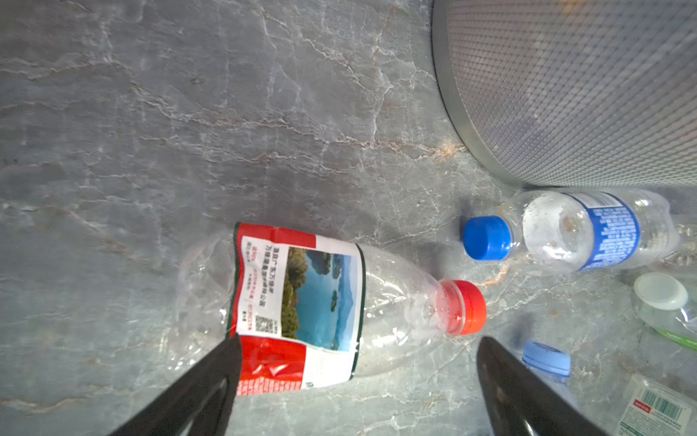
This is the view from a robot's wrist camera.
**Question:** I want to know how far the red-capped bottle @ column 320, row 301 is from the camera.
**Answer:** 11.4 centimeters from the camera.

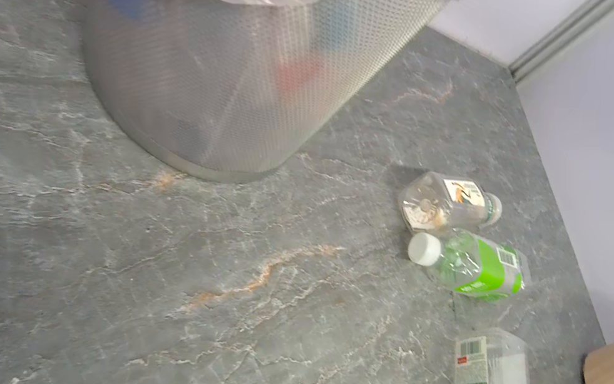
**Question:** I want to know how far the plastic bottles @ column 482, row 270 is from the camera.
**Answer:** 45.5 centimeters from the camera.

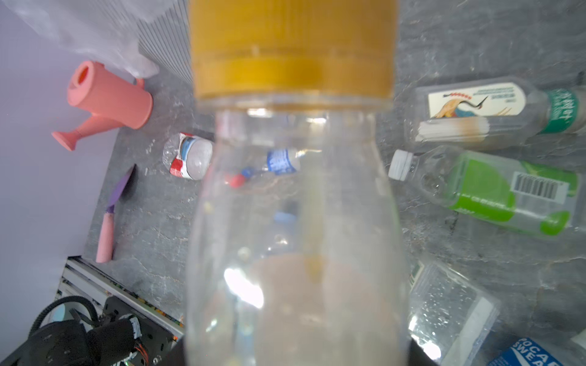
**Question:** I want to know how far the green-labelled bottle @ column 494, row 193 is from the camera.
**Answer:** 18.3 centimeters from the camera.

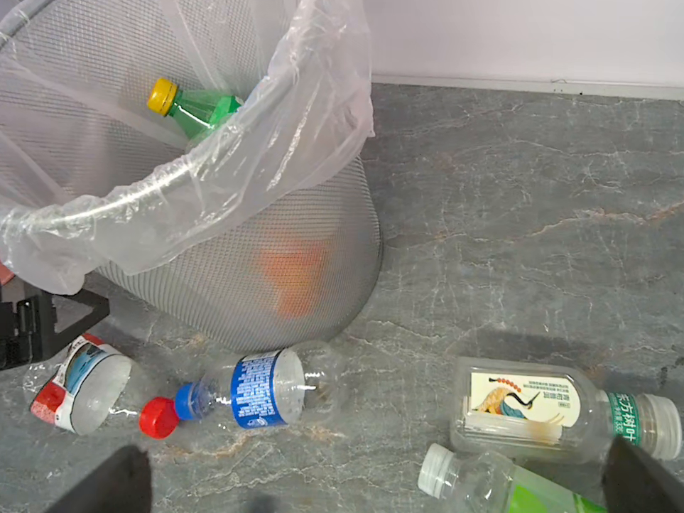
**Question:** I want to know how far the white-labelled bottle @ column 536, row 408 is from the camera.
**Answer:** 34.8 centimeters from the camera.

